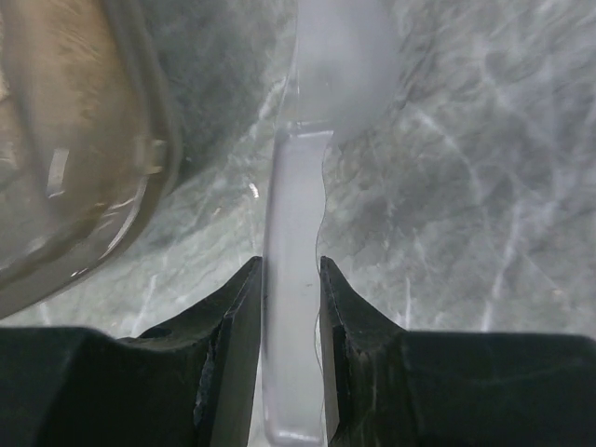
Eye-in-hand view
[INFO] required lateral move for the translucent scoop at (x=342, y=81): right
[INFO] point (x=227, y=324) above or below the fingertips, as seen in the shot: below
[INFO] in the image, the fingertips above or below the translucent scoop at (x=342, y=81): below
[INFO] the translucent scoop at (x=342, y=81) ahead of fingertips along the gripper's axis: 10 centimeters
